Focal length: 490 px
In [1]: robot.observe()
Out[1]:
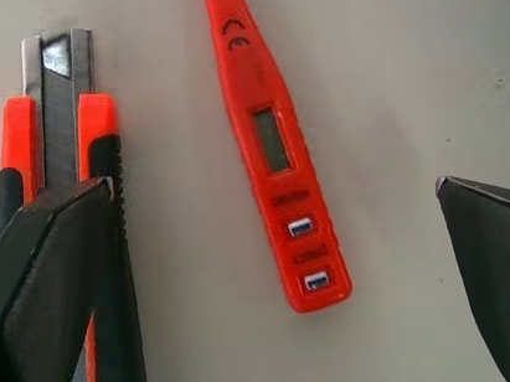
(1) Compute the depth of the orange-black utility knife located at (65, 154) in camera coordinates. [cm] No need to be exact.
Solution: 13
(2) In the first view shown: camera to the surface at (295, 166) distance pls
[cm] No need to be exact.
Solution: 13
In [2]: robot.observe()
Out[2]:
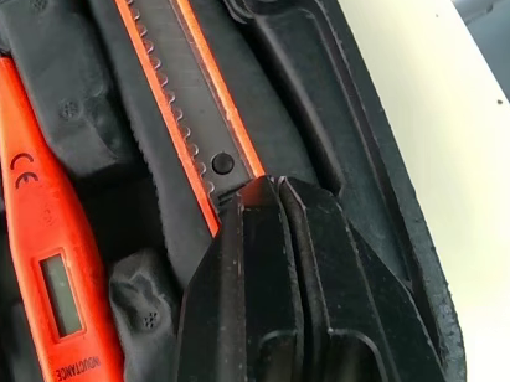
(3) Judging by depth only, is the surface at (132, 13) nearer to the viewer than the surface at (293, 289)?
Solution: no
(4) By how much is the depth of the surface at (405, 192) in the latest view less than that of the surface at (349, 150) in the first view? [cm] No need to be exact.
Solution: 5
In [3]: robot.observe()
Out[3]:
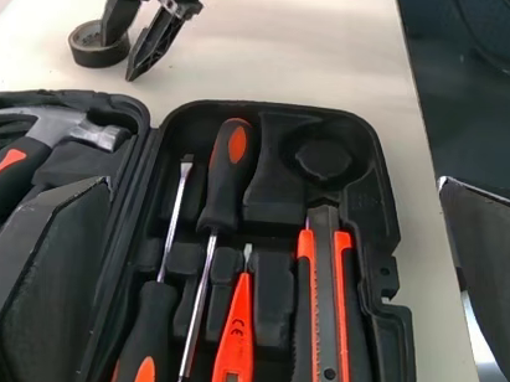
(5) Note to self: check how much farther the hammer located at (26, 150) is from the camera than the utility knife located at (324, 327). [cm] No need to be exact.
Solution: 7
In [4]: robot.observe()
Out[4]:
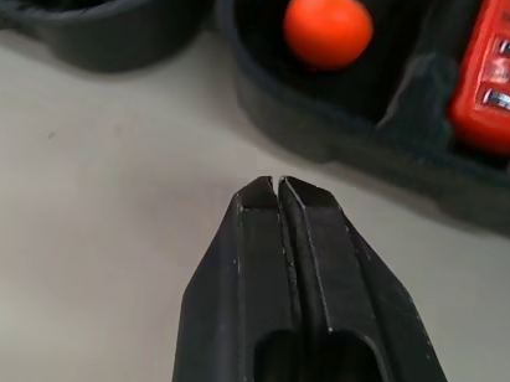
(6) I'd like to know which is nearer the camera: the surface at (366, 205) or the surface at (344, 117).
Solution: surface at (344, 117)
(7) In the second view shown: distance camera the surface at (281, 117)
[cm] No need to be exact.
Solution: 11
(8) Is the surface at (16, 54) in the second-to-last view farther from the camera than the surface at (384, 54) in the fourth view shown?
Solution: yes
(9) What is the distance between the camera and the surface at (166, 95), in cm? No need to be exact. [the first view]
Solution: 14
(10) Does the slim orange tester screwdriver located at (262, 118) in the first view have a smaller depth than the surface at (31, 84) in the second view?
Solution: no
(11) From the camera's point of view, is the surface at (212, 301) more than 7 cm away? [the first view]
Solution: yes
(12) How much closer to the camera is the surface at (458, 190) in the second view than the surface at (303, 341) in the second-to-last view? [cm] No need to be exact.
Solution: 11
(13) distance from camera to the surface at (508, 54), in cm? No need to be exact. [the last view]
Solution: 11
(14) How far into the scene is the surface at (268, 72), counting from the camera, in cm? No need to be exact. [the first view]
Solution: 13
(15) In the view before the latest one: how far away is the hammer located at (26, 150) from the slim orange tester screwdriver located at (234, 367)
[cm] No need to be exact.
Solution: 19
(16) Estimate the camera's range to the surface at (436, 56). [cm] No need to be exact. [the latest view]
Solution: 11
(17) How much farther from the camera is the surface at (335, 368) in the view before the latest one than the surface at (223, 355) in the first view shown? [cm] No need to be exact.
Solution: 9
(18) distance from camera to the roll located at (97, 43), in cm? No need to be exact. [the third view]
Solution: 41
